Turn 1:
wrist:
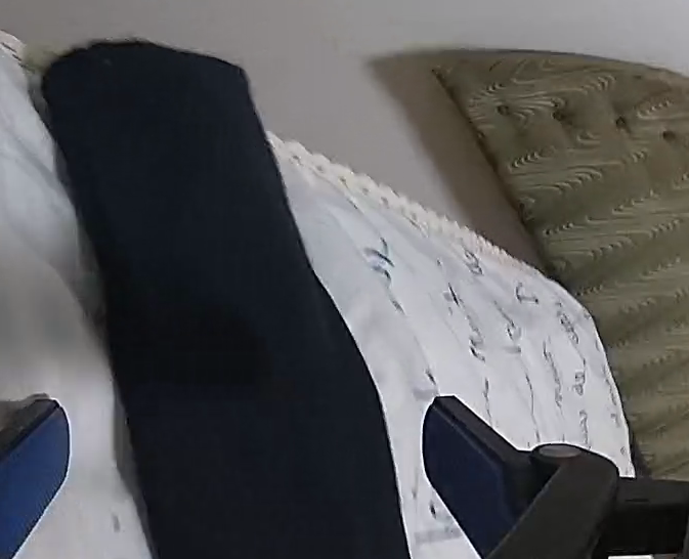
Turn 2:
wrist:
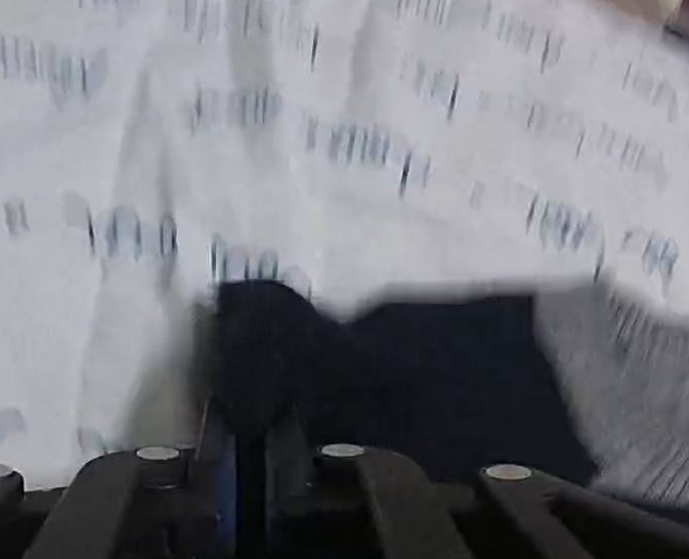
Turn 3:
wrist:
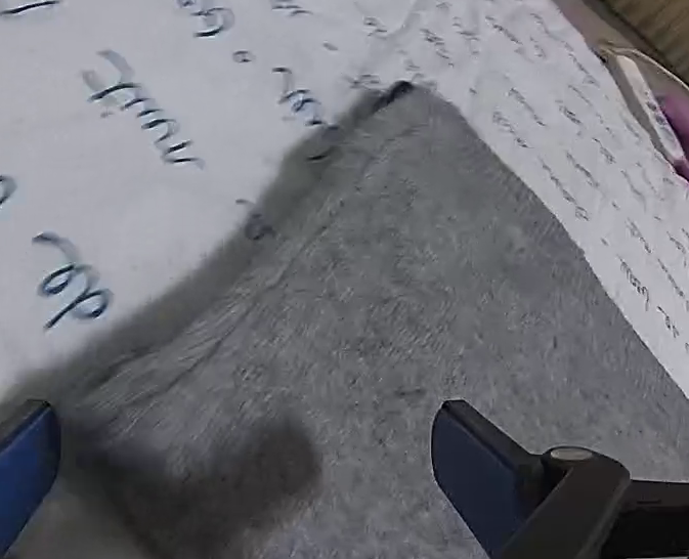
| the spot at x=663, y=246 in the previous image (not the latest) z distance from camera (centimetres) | 28 |
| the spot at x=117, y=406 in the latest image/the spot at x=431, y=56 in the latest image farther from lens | spot at x=431, y=56 in the latest image |
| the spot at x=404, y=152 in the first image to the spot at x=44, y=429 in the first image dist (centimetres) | 63 |
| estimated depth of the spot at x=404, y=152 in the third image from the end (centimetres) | 72 |
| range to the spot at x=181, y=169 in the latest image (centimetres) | 21 |
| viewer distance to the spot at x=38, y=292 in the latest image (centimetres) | 16 |
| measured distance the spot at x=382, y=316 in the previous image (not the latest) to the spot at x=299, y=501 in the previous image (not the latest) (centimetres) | 10 |
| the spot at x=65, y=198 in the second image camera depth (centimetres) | 20 |
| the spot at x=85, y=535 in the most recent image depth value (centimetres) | 14 |
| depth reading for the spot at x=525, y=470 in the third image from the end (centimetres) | 12 |
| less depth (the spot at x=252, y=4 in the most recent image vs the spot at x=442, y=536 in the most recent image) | spot at x=442, y=536 in the most recent image |
